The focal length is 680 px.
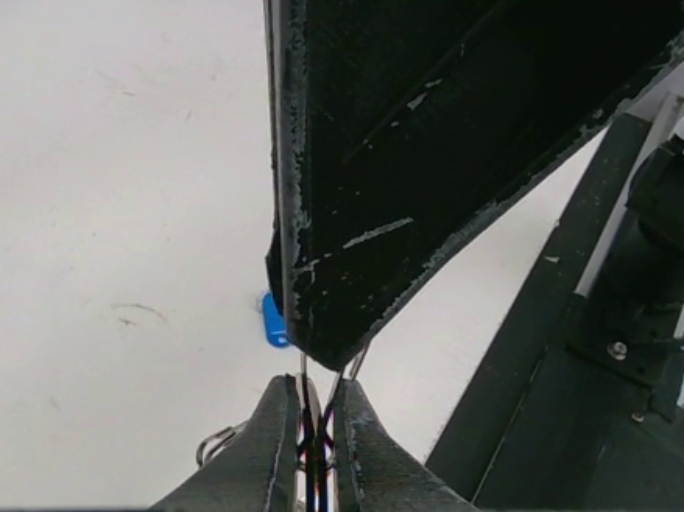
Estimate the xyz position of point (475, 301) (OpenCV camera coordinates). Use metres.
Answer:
(0.104, 0.036, 0.529)

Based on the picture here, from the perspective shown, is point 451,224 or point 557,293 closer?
point 451,224

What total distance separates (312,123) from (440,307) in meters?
0.423

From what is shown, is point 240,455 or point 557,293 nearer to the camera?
point 240,455

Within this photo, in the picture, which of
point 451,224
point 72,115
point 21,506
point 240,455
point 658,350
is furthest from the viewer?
point 72,115

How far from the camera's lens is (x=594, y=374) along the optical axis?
494 millimetres

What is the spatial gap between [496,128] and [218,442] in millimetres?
362

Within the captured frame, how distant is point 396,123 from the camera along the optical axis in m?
0.113

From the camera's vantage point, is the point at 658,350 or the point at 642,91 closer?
the point at 642,91

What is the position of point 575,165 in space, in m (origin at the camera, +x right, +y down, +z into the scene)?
(0.222, -0.085, 0.653)

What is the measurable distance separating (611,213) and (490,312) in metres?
0.176

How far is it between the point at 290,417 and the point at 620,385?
0.437 metres

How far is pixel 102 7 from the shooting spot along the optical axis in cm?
75.9

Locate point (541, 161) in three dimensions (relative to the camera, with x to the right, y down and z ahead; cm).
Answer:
(3.2, -1.5, 11.1)

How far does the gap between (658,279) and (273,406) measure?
18.30 inches

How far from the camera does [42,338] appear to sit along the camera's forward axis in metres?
0.467

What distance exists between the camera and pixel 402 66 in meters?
0.110

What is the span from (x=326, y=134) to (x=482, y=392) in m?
0.395

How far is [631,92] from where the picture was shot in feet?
0.344

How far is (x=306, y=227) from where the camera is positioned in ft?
0.381

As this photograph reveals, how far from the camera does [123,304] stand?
494 millimetres

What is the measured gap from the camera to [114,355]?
46.4 cm

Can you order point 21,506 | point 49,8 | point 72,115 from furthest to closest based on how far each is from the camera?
point 49,8, point 72,115, point 21,506
